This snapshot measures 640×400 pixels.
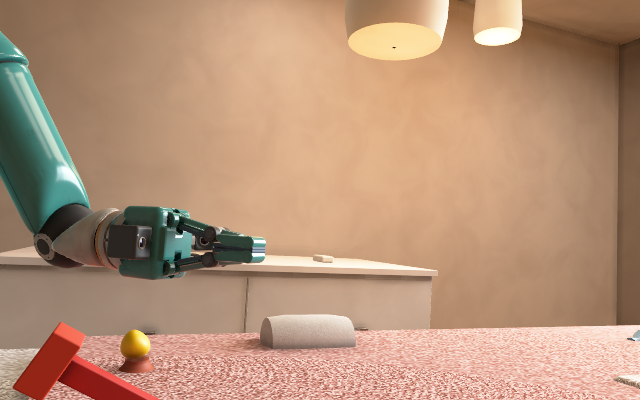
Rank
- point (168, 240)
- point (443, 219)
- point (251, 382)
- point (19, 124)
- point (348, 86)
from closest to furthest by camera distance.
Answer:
point (168, 240)
point (19, 124)
point (251, 382)
point (348, 86)
point (443, 219)

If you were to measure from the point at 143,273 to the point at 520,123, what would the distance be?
4137 mm

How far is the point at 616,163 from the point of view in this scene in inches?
176.52

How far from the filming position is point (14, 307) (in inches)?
69.55

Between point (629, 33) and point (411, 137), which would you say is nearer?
point (411, 137)

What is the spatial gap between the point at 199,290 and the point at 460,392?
1.474 m

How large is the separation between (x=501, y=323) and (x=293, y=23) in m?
2.843

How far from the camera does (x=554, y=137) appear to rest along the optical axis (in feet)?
13.820

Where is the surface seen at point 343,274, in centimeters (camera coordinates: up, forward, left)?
(-35.2, 225.9, -11.1)

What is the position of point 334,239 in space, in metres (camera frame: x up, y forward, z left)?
(-0.280, 3.391, -0.103)

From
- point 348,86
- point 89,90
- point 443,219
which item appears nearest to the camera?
point 89,90

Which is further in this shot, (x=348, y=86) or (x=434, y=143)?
(x=434, y=143)

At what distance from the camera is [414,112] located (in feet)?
12.108

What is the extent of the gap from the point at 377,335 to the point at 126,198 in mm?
2226

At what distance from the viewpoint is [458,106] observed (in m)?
3.847

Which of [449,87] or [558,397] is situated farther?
[449,87]

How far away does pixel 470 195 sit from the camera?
3.846 metres

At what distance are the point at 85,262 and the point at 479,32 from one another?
2816mm

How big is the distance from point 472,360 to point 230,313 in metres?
1.321

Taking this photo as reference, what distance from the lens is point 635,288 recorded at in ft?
13.911

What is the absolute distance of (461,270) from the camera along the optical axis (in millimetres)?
3777

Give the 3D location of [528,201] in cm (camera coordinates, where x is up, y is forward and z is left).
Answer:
(-1.3, 406.6, -177.1)

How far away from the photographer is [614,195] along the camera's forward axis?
445.2 cm
